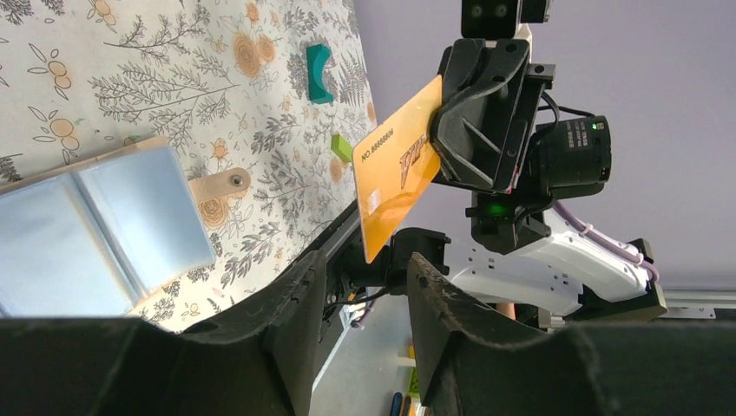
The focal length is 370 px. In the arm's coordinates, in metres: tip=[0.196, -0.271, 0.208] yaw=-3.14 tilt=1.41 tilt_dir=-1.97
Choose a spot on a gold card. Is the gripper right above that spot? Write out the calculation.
Gold card: pixel (394, 155)
Going straight down, the gripper lands at: (72, 274)
Error right in the picture ≈ 0.002 m
Error up in the picture ≈ 0.043 m
Picture right, in the arm's axes = (cos(yaw), sin(yaw)) = (cos(-3.14), sin(-3.14)) = (-1.000, -0.002)
Picture up, in the arm's axes = (-sin(yaw), cos(yaw)) = (0.002, -1.000)
Move = error right × picture right + error up × picture up = 0.002 × (-1.000, -0.002) + 0.043 × (0.002, -1.000) = (-0.002, -0.043) m
New position = tip + move = (0.196, -0.271) + (-0.002, -0.043) = (0.194, -0.314) m
Distance to move = √((-0.002)² + (-0.043)²) = 0.043 m
Lined up (within 0.02 m)? 0.043 ≥ 0.02, so no
